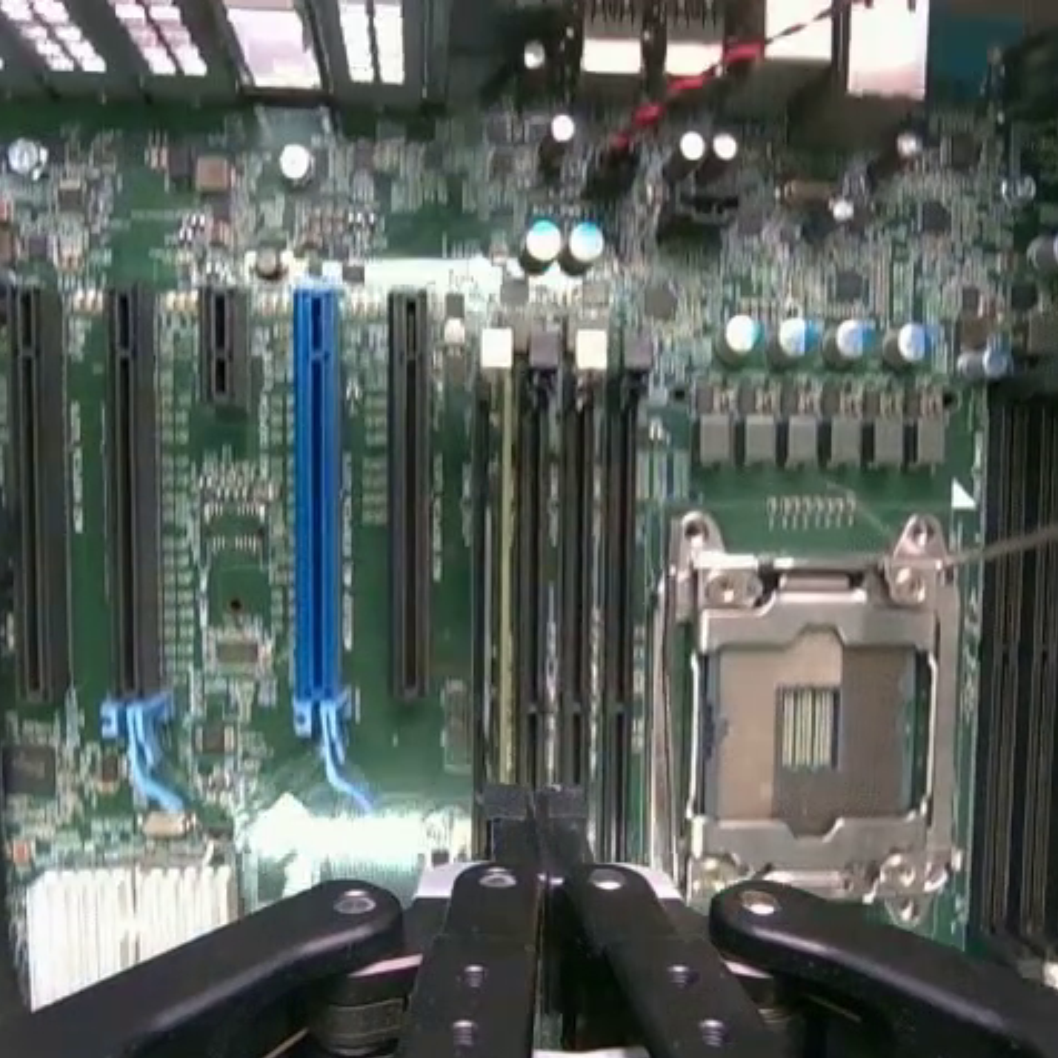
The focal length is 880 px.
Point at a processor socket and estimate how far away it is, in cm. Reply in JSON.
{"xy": [805, 712], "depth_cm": 20.9}
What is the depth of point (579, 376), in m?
0.189
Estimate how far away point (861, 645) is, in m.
0.208
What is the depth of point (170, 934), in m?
0.195
